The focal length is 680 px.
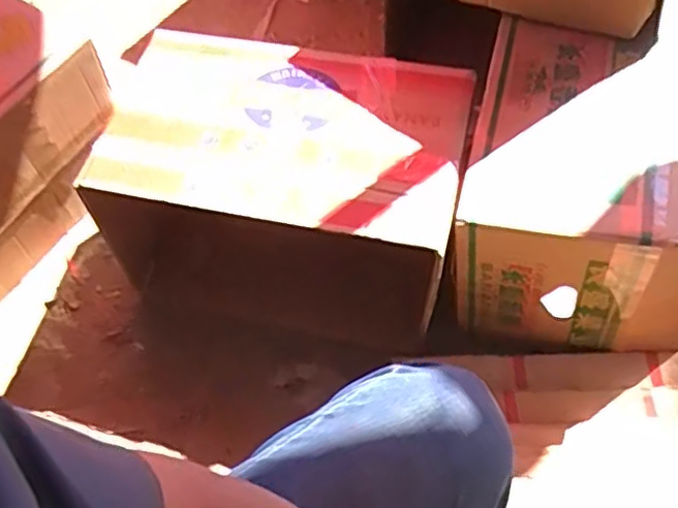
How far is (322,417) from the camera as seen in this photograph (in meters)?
0.49

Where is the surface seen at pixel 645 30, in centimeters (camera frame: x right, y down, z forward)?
(35.2, -25.8, 81.4)

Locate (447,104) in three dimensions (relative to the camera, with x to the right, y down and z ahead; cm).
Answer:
(12.5, -17.4, 80.7)

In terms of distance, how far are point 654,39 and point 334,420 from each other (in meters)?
0.61

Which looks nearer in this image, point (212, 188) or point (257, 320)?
point (212, 188)

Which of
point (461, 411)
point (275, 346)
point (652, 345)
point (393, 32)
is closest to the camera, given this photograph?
point (461, 411)

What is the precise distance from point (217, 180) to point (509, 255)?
1.096ft

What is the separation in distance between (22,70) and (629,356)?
32.40 inches

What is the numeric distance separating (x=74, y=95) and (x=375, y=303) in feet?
1.57

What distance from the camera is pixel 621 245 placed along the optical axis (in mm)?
702

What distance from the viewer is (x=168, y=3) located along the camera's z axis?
1294 mm

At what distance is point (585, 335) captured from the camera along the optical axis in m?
0.85

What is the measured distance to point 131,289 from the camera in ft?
3.09

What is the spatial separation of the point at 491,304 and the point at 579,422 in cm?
16.5

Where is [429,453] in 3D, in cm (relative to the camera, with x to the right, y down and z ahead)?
(5.9, 13.1, 45.2)

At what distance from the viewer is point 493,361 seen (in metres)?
0.86

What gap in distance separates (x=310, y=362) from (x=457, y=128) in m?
0.36

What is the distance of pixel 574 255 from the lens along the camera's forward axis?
72.9 centimetres

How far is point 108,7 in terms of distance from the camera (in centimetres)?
125.5

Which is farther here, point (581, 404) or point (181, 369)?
point (181, 369)

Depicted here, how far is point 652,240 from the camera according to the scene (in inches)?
27.07

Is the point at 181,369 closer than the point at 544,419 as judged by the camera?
No

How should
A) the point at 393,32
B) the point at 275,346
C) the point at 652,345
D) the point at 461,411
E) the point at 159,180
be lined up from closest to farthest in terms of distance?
1. the point at 461,411
2. the point at 159,180
3. the point at 652,345
4. the point at 275,346
5. the point at 393,32
